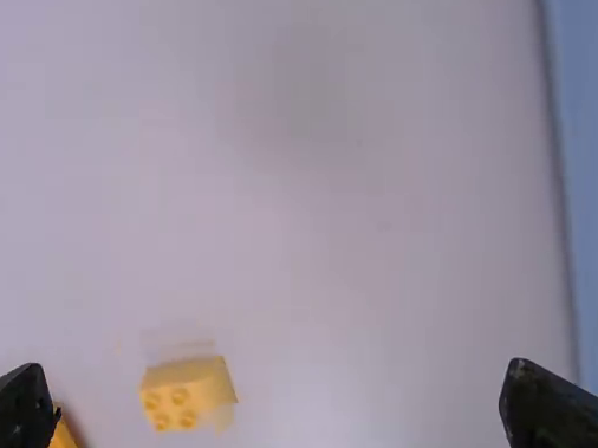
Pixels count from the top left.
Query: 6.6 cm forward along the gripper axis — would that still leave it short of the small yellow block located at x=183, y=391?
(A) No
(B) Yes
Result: (B)
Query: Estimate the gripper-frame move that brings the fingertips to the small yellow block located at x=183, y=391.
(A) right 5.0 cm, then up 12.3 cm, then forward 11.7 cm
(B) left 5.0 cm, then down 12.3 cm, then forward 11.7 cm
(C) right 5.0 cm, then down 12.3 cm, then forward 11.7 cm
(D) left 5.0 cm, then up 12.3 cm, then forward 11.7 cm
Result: (B)
